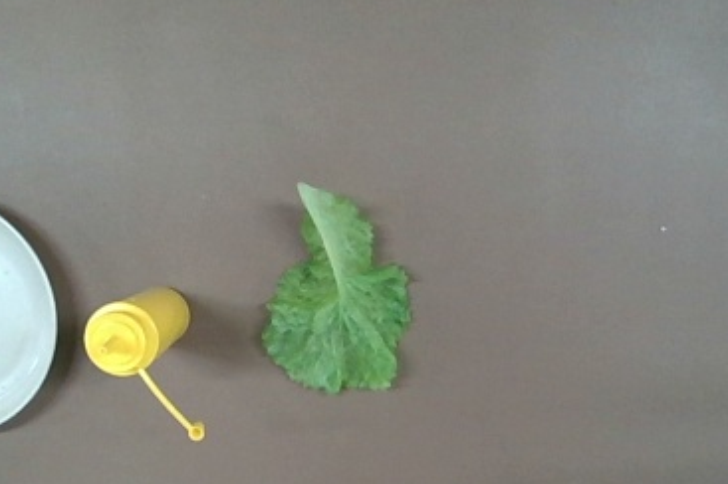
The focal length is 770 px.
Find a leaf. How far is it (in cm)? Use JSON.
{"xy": [340, 318], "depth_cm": 60.5}
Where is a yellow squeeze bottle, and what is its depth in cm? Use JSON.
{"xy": [137, 328], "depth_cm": 48.1}
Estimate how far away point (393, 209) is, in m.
0.609
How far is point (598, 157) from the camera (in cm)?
59.7
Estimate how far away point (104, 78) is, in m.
0.595
